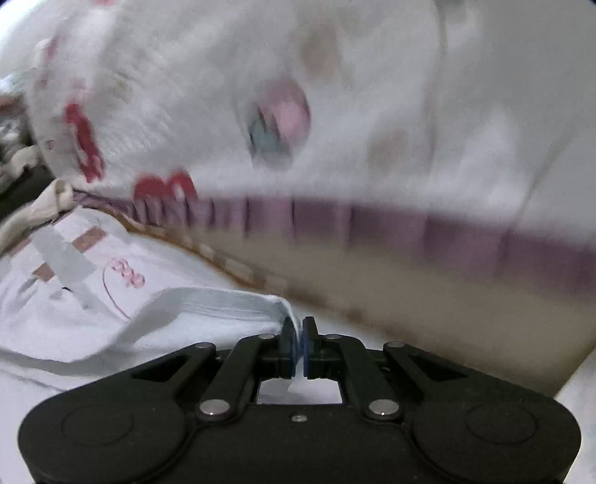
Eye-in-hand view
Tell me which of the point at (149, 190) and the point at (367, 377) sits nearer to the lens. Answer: Comparing how far the point at (149, 190) and the point at (367, 377) are from the camera, the nearer is the point at (367, 377).
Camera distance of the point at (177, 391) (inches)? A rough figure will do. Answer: The point at (177, 391) appears at a camera distance of 2 in.
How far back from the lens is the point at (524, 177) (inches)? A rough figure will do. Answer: The photo places the point at (524, 177) at a depth of 6 in.
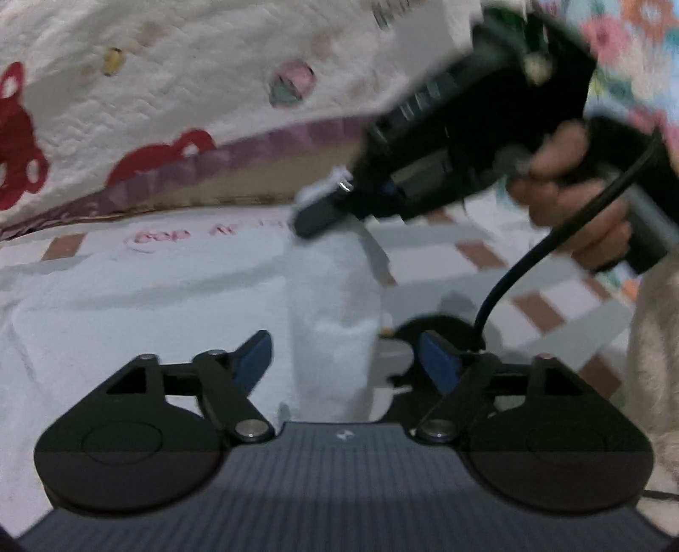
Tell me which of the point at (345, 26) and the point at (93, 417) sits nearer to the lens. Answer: Comparing how far the point at (345, 26) and the point at (93, 417) are from the camera, the nearer is the point at (93, 417).
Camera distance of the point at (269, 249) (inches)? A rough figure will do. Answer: The point at (269, 249) appears at a camera distance of 15 in.
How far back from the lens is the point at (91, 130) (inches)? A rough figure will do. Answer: The photo places the point at (91, 130) at a depth of 13 in.
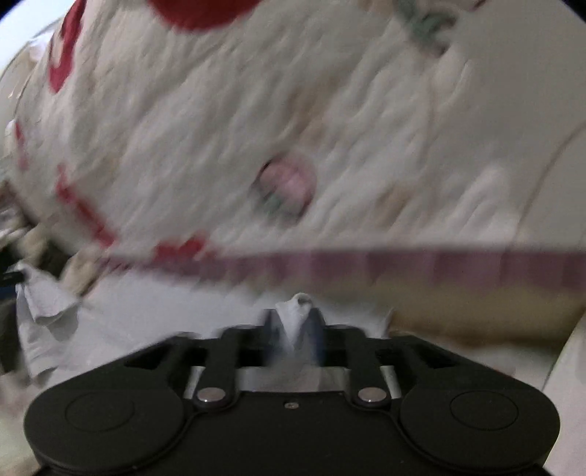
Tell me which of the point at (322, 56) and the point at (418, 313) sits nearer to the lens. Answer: Comparing how far the point at (322, 56) and the point at (418, 313) are from the camera, the nearer is the point at (322, 56).
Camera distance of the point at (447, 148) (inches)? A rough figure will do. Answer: The point at (447, 148) appears at a camera distance of 7 in.
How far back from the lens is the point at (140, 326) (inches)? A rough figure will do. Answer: The photo places the point at (140, 326) at a depth of 14 in.
